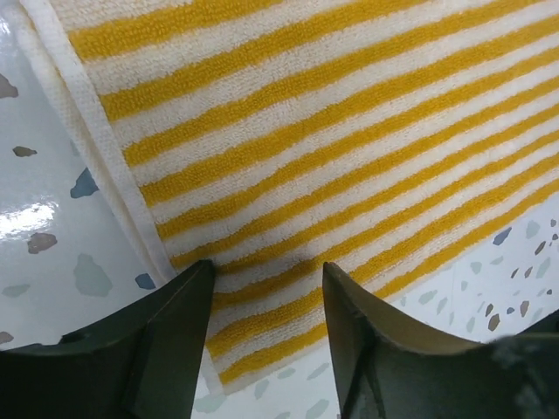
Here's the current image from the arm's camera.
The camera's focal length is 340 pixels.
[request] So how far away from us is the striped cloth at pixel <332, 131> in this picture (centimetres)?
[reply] 15.8 cm
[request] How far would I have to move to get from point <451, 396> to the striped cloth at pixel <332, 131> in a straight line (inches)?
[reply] 5.1 in
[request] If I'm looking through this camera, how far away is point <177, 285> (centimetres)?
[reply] 11.1 cm
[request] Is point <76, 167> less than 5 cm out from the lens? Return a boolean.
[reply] false
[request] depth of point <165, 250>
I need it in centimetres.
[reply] 14.4 cm
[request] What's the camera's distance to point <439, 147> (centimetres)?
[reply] 19.1 cm
